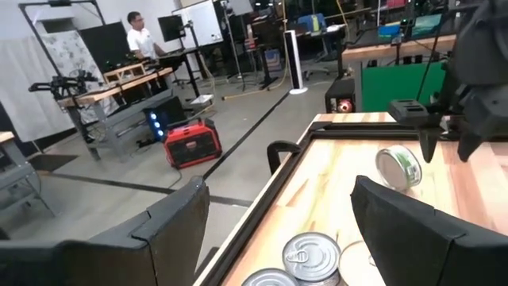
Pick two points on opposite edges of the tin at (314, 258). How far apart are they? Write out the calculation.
Physical size ≈ 7.9 cm
Edge pixels: (282, 258), (337, 258)
Size in the image = 337 − 282 = 55 px
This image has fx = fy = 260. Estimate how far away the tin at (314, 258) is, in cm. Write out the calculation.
Distance = focal length × physical size / size in the image = 260 × 7.9 / 55 = 37.3 cm
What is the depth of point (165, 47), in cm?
429.7
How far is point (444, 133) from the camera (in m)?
0.614
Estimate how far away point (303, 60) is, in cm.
486.7
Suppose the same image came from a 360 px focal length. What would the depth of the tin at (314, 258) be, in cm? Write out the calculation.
Distance = focal length × physical size / size in the image = 360 × 7.9 / 55 = 51.7 cm
